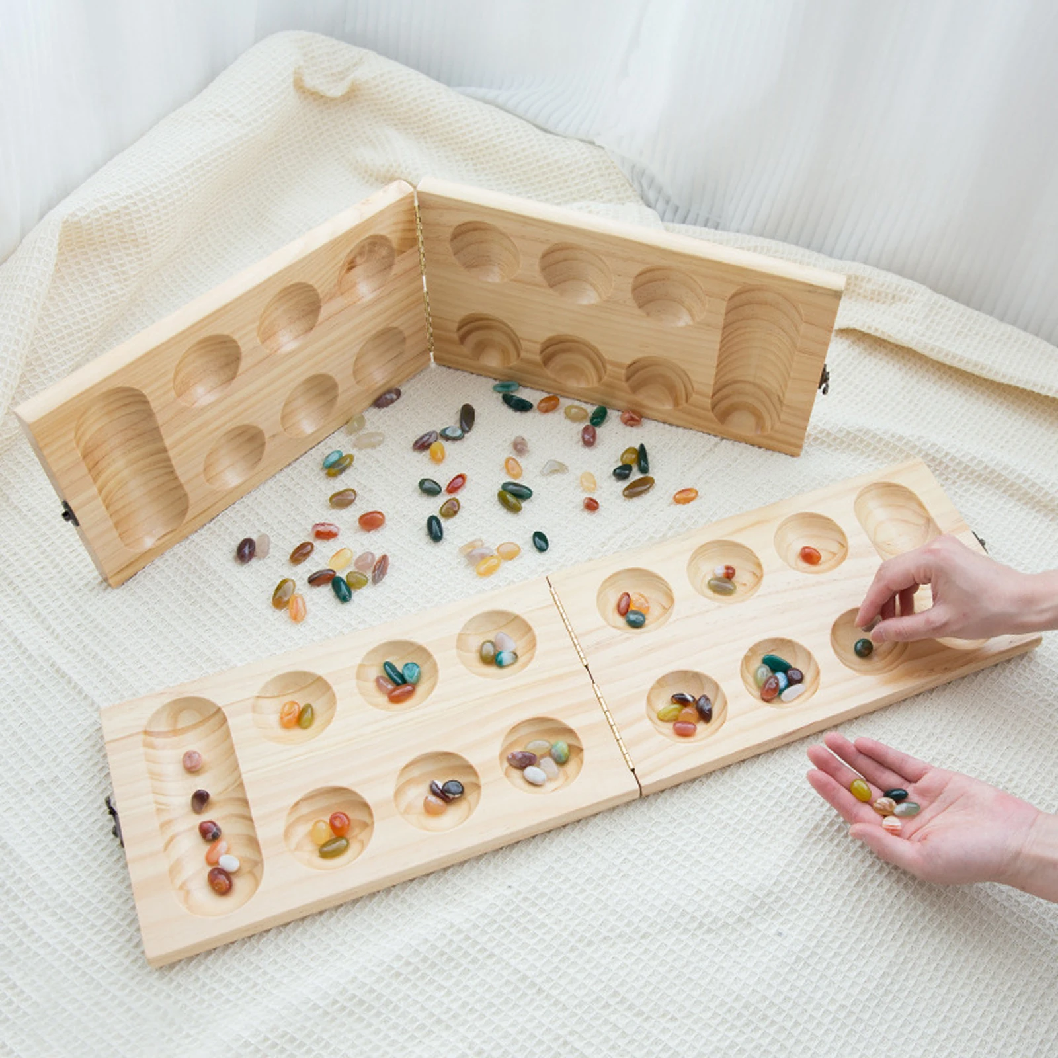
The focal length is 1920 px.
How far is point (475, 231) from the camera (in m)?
0.931
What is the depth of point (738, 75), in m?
0.988
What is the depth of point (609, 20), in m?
1.008
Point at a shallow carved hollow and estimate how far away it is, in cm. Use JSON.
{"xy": [221, 805], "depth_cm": 83.0}
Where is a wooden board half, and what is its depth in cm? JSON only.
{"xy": [352, 768], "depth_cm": 82.8}
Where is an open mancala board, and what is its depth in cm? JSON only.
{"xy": [514, 710], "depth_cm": 84.4}
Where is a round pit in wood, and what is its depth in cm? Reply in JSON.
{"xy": [324, 812], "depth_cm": 82.9}
